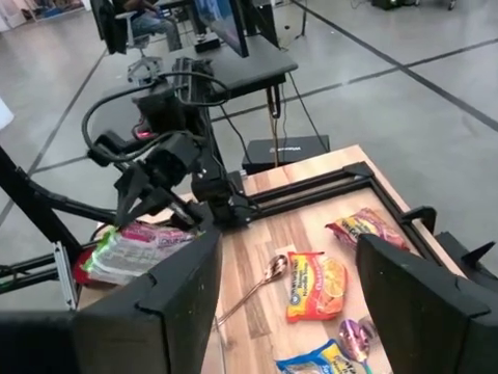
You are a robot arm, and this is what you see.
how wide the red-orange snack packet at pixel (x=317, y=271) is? ~9.8 cm
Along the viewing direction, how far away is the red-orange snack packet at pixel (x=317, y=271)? ~63.8 cm
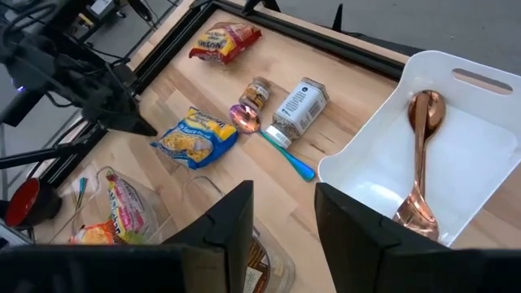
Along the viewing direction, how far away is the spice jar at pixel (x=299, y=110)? ~39.0 cm
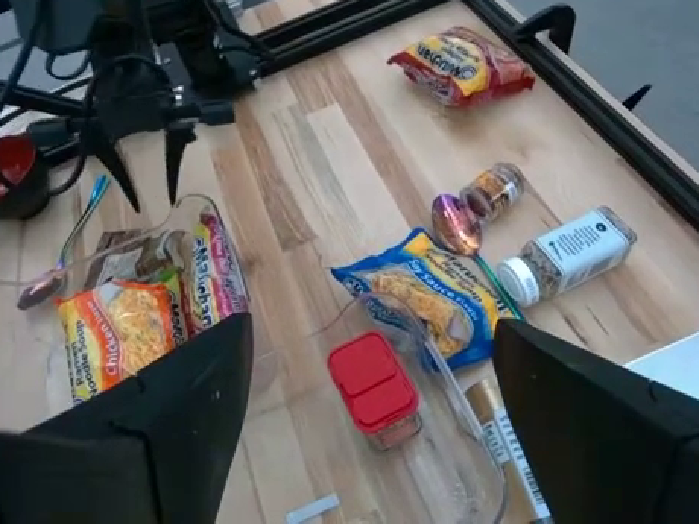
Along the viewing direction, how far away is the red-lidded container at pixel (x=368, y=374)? ~35.1 cm
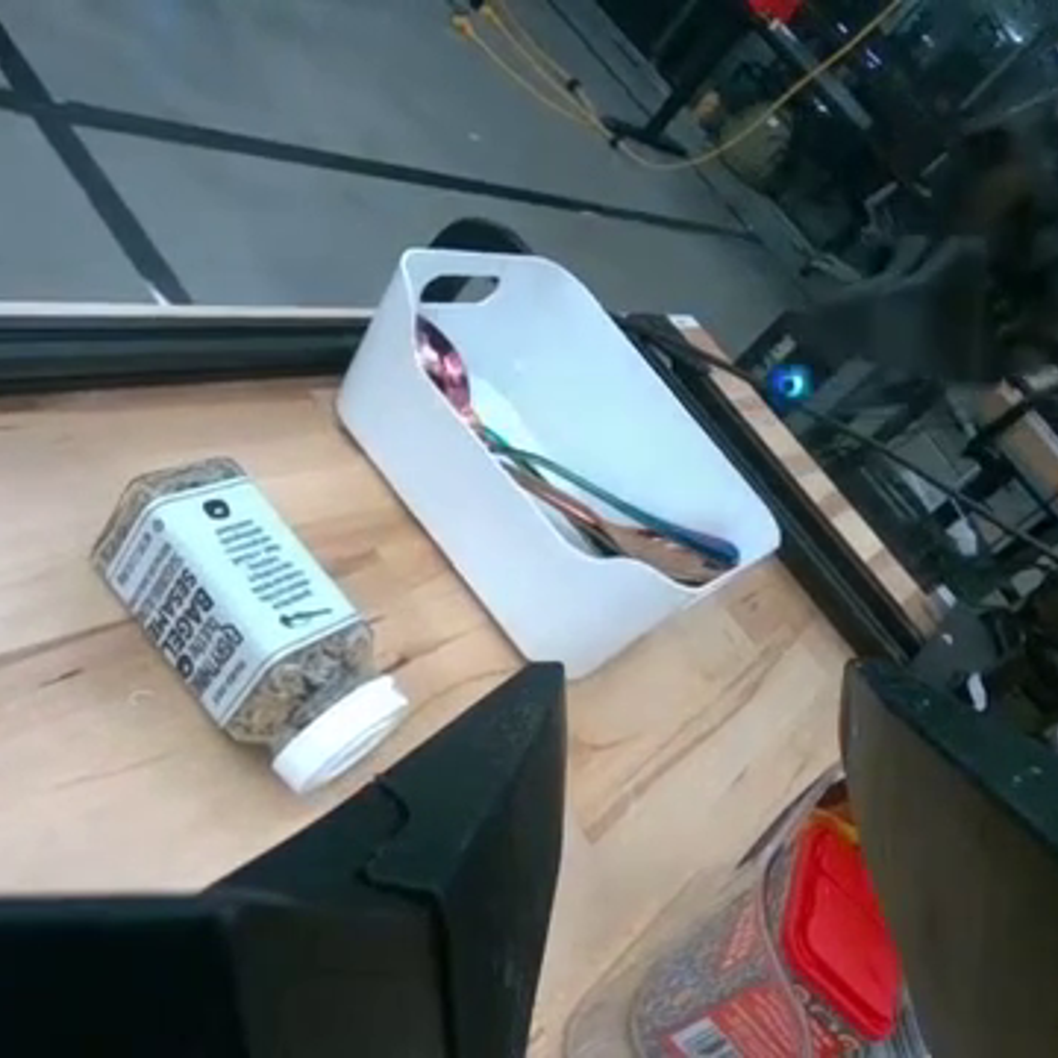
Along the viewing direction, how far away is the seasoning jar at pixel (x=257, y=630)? ~28.5 cm
